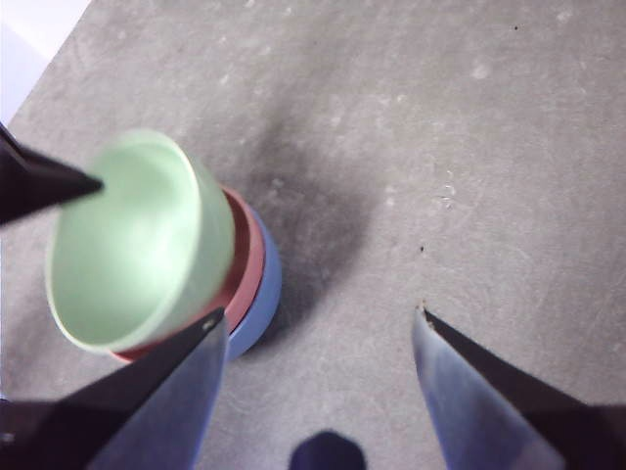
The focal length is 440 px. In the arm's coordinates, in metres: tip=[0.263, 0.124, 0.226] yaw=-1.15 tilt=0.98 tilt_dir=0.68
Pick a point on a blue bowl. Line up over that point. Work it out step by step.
Blue bowl: pixel (265, 294)
Spot straight below the gripper: (431, 428)
Gap right in the picture ≈ -0.095 m
Gap up in the picture ≈ 0.083 m
Picture right, in the arm's axes = (cos(yaw), sin(yaw)) = (cos(-1.15), sin(-1.15)) = (0.408, -0.913)
Picture up, in the arm's axes = (-sin(yaw), cos(yaw)) = (0.913, 0.408)
Move = gap right · picture right + gap up · picture up = -0.095 · (0.408, -0.913) + 0.083 · (0.913, 0.408) = (0.037, 0.121) m
New position = tip + move = (0.263, 0.124) + (0.037, 0.121) = (0.300, 0.245) m
Distance to move = √(0.037² + 0.121²) = 0.127 m
Lined up to begin with (within 0.02 m)? 0.127 ≥ 0.02, so no
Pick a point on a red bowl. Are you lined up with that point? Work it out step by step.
Red bowl: pixel (248, 265)
Spot straight below the gripper: (431, 428)
Gap right in the picture ≈ -0.090 m
Gap up in the picture ≈ 0.087 m
Picture right, in the arm's axes = (cos(yaw), sin(yaw)) = (cos(-1.15), sin(-1.15)) = (0.408, -0.913)
Picture up, in the arm's axes = (-sin(yaw), cos(yaw)) = (0.913, 0.408)
Move = gap right · picture right + gap up · picture up = -0.090 · (0.408, -0.913) + 0.087 · (0.913, 0.408) = (0.043, 0.118) m
New position = tip + move = (0.263, 0.124) + (0.043, 0.118) = (0.306, 0.242) m
Distance to move = √(0.043² + 0.118²) = 0.126 m
Lined up (within 0.02 m)? 0.126 ≥ 0.02, so no
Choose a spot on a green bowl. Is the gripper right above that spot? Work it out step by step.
Green bowl: pixel (133, 245)
Spot straight below the gripper: (431, 428)
Gap right in the picture ≈ -0.181 m
Gap up in the picture ≈ 0.115 m
Picture right, in the arm's axes = (cos(yaw), sin(yaw)) = (cos(-1.15), sin(-1.15)) = (0.408, -0.913)
Picture up, in the arm's axes = (-sin(yaw), cos(yaw)) = (0.913, 0.408)
Move = gap right · picture right + gap up · picture up = -0.181 · (0.408, -0.913) + 0.115 · (0.913, 0.408) = (0.031, 0.212) m
New position = tip + move = (0.263, 0.124) + (0.031, 0.212) = (0.294, 0.336) m
Distance to move = √(0.031² + 0.212²) = 0.214 m
Lined up (within 0.02 m)? 0.214 ≥ 0.02, so no
